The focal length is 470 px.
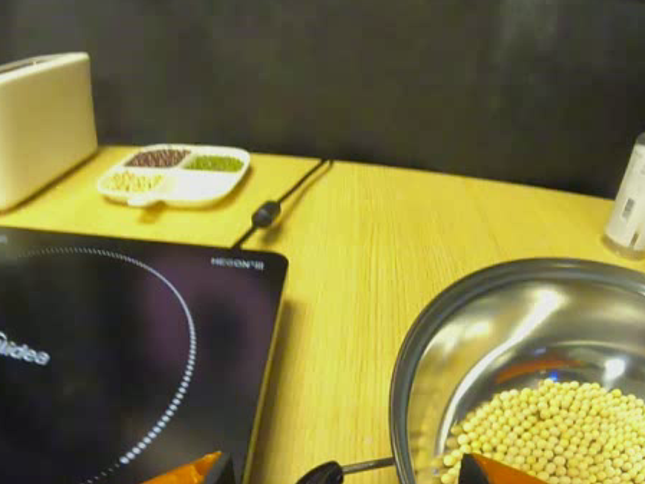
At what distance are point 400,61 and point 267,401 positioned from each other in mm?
476

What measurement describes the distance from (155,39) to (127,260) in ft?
1.440

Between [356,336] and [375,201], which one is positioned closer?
[356,336]

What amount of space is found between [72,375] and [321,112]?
1.617 feet

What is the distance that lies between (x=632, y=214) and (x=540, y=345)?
0.979 ft

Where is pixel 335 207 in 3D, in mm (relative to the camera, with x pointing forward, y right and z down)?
(484, 13, -42)

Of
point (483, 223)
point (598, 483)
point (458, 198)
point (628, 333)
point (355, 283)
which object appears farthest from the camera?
point (458, 198)

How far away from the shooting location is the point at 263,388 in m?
0.202

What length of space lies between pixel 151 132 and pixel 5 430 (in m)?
0.569

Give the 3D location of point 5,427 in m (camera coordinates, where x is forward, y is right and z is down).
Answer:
(0.154, -0.145, 0.091)

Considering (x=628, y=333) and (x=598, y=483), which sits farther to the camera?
(x=628, y=333)

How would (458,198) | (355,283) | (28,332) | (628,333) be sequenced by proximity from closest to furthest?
(28,332) → (628,333) → (355,283) → (458,198)

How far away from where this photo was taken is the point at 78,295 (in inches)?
9.66

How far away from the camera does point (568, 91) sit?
1.665ft

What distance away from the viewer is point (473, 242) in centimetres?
44.2

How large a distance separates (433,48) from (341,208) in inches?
10.30

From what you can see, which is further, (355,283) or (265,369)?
(355,283)

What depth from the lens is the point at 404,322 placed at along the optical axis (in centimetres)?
32.2

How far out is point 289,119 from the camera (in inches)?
23.60

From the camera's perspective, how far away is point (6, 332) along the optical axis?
20.8 centimetres

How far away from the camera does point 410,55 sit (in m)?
0.522

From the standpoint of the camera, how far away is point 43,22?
0.535 meters

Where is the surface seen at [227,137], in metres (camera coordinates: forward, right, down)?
(0.627, -0.135, -0.169)
